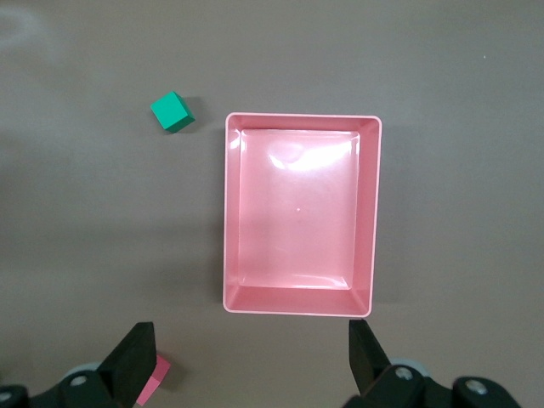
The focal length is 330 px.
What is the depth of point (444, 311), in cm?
62.5
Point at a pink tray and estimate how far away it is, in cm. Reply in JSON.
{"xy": [303, 172], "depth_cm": 61.0}
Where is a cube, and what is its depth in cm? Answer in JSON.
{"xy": [171, 110], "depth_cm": 55.9}
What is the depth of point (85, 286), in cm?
64.5
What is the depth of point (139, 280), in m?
0.640
